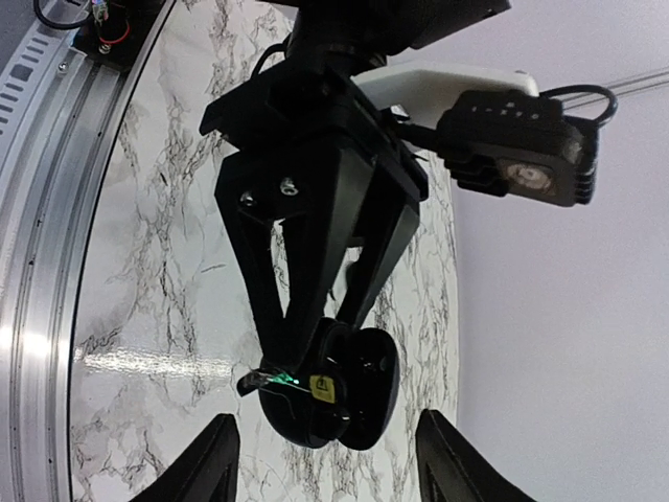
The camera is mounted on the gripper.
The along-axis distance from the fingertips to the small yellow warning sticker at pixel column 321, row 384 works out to 20 mm.
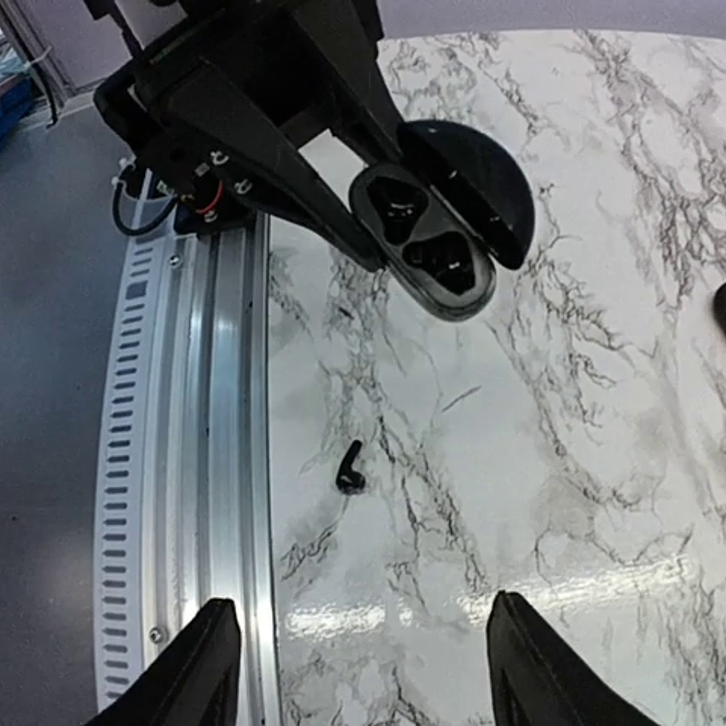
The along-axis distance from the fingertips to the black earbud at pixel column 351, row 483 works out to 174 mm.
